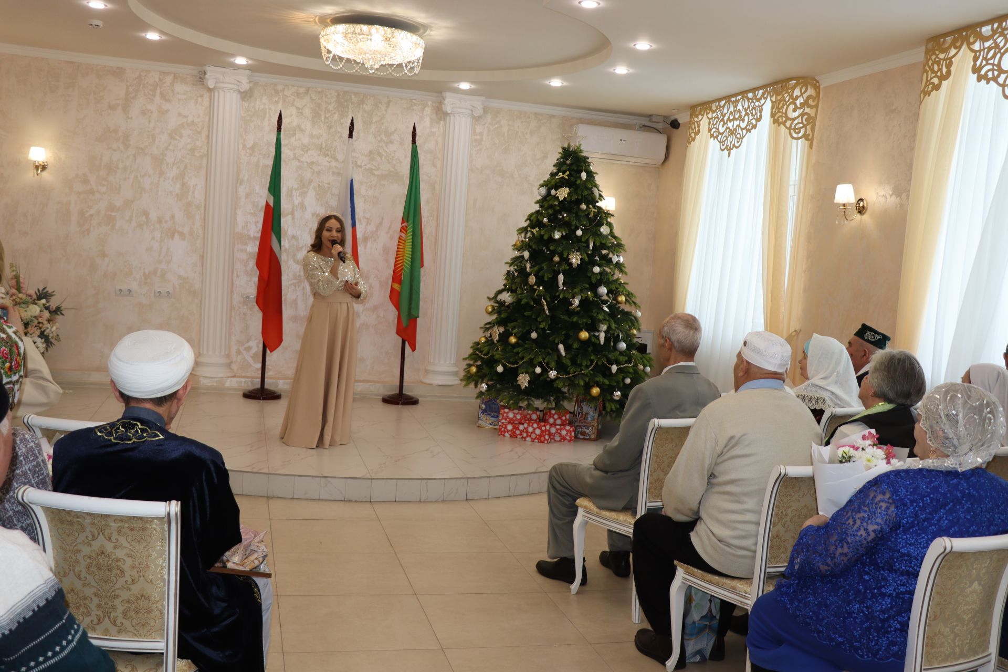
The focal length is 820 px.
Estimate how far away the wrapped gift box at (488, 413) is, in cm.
708.2
